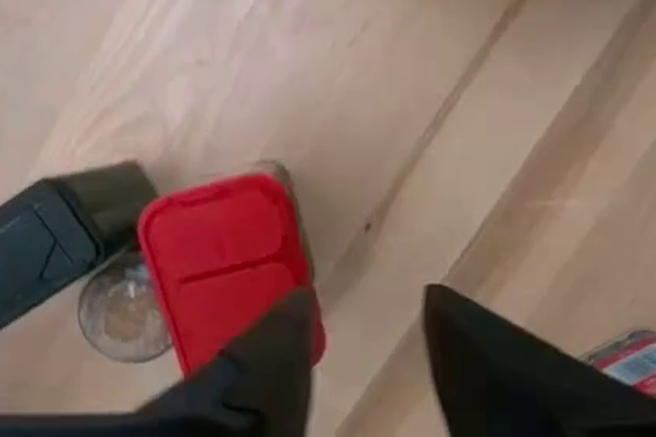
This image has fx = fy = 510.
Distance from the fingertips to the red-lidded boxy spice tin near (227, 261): 2.3 inches.
